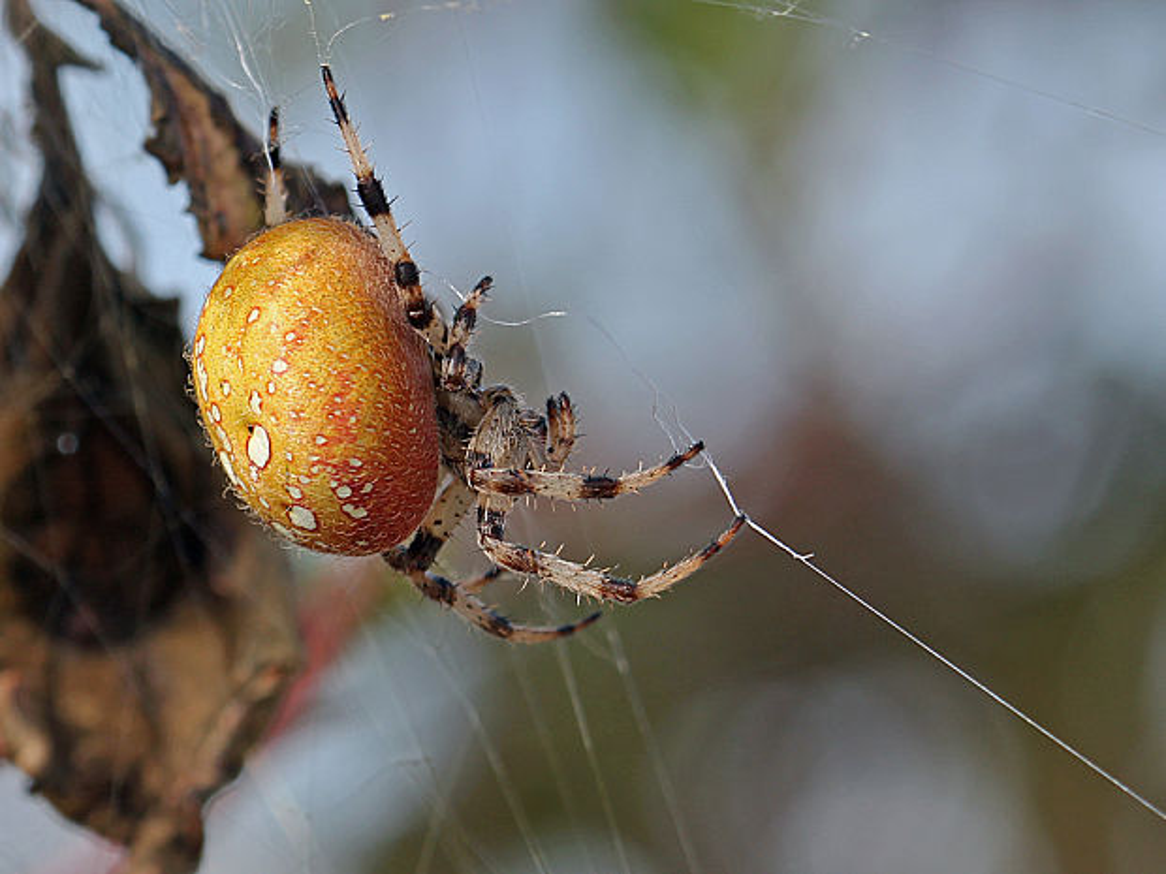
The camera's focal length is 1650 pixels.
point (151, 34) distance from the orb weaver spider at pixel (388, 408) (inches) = 0.8
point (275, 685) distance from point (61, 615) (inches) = 0.4
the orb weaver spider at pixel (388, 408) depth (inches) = 2.7
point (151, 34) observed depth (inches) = 2.9
